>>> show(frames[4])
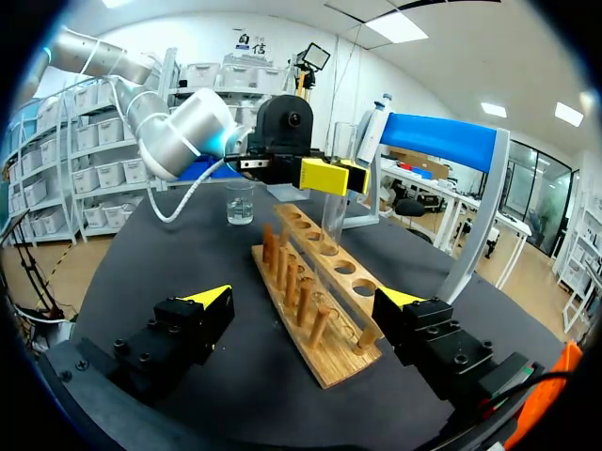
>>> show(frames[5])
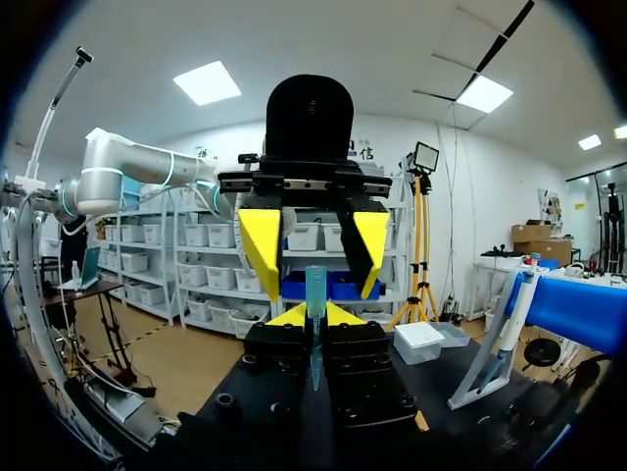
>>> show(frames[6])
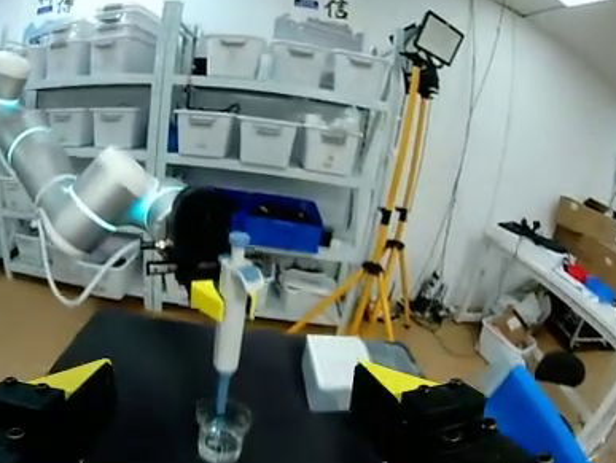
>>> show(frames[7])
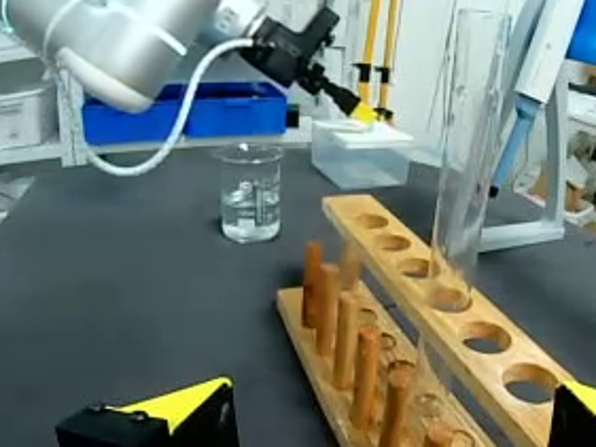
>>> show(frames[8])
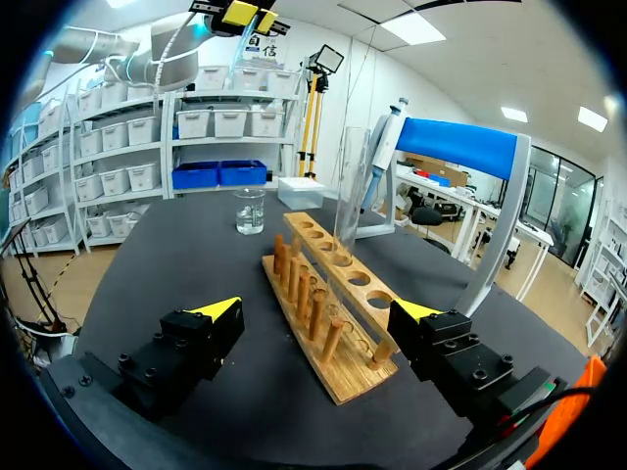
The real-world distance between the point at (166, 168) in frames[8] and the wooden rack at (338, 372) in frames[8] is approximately 187 centimeters.
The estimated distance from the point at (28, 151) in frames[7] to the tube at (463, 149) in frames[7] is 192 centimeters.
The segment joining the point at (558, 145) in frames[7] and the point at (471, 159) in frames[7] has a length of 31 centimeters.
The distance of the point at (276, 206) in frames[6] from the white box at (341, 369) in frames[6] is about 166 centimeters.
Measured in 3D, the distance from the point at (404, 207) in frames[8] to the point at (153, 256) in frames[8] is 300 centimeters.
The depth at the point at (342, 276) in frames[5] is 210 centimeters.
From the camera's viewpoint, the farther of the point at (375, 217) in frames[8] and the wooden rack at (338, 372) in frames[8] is the point at (375, 217) in frames[8].
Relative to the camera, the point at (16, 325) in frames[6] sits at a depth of 131 centimeters.
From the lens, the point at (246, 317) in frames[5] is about 187 centimeters away.
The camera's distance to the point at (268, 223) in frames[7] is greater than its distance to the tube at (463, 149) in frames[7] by 27 centimeters.
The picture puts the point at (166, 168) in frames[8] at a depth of 135 centimeters.
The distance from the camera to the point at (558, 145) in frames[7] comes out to 39 centimeters.
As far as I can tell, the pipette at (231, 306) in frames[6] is 28 centimeters from the camera.
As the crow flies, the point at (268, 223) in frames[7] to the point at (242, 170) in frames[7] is 6 centimeters.
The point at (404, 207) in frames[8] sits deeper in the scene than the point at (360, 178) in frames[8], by 265 centimeters.
